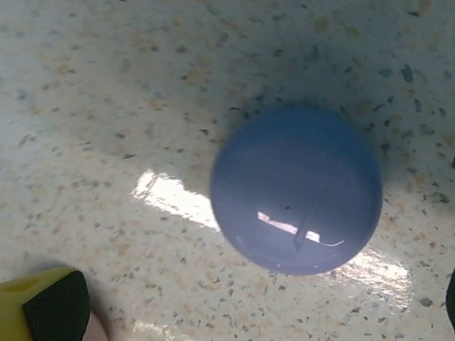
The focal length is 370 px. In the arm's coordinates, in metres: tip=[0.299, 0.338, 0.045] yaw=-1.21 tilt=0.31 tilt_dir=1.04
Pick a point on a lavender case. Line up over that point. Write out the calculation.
Lavender case: pixel (296, 190)
Where the gripper would land: (276, 259)
Gap right in the picture ≈ 0.006 m
Gap up in the picture ≈ 0.021 m
Picture right, in the arm's axes = (cos(yaw), sin(yaw)) = (cos(-1.21), sin(-1.21)) = (0.353, -0.936)
Picture up, in the arm's axes = (-sin(yaw), cos(yaw)) = (0.936, 0.353)
Move = gap right * picture right + gap up * picture up = 0.006 * (0.353, -0.936) + 0.021 * (0.936, 0.353) = (0.022, 0.002) m
Target = tip + move = (0.299, 0.338) + (0.022, 0.002) = (0.321, 0.340) m
Length of the move = sqrt(0.022^2 + 0.002^2) = 0.022 m
Lined up before moving (within 0.02 m)? 0.022 >= 0.02, so no
